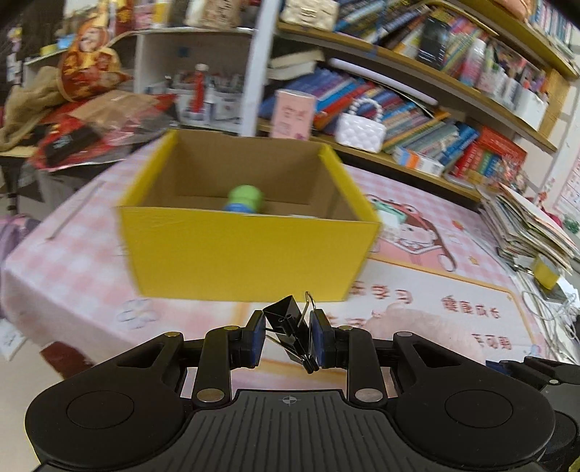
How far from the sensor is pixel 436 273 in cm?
40.9

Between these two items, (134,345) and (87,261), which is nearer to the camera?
(134,345)

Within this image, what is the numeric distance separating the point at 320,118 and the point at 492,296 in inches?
24.11

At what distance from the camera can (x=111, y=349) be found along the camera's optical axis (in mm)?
217

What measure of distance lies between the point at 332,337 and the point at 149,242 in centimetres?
19.0

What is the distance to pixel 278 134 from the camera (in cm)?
56.1

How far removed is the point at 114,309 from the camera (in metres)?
0.244

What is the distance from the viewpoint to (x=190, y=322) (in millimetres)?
259

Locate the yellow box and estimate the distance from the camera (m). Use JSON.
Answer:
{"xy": [250, 250], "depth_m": 0.243}

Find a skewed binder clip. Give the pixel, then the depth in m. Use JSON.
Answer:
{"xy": [288, 326], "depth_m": 0.133}

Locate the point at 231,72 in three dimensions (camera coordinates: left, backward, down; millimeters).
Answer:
(212, -797, -634)

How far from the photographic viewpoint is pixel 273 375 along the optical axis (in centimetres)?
23.7

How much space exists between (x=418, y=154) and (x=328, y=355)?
29.97 inches

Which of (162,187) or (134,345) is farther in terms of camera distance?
(162,187)

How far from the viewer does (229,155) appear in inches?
15.27

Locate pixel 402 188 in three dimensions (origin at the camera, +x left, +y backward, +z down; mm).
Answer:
(-292, -655, -163)

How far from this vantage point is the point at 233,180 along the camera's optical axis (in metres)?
0.417

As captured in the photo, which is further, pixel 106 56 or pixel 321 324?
pixel 106 56

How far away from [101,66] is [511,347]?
1.204 m
